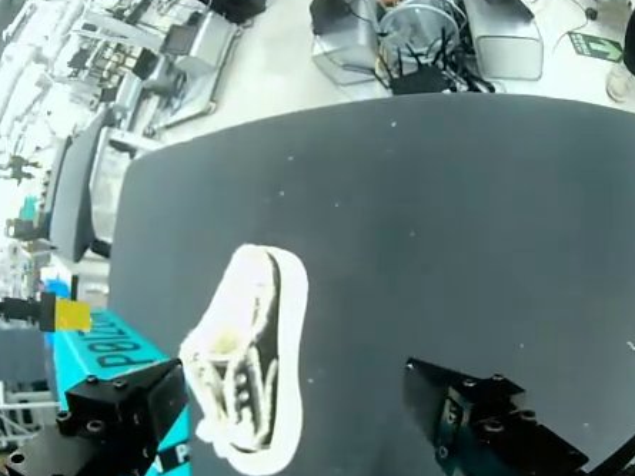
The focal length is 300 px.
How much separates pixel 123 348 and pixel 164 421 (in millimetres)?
452

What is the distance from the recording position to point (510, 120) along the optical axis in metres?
0.217

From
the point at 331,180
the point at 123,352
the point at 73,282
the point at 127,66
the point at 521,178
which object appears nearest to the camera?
the point at 521,178

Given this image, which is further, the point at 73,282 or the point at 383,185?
the point at 73,282

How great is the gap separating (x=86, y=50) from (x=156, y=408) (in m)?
3.874

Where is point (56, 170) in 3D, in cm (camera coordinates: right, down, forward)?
(-242.0, -70.9, 199.1)

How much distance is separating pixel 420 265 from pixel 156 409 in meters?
0.227

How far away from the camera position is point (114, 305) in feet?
1.931

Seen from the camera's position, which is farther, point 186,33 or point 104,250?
point 186,33

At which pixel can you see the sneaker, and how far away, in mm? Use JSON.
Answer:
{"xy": [250, 359], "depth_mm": 229}

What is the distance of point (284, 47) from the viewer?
147.4 centimetres

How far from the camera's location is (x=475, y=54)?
777 mm

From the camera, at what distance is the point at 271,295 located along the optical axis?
0.867ft

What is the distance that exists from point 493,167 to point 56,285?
5.405 ft

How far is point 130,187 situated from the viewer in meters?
0.612

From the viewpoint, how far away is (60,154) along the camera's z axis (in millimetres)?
1974

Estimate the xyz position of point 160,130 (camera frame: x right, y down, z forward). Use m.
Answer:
(-1.255, -0.908, 2.113)

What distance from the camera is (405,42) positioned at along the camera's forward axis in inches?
32.37
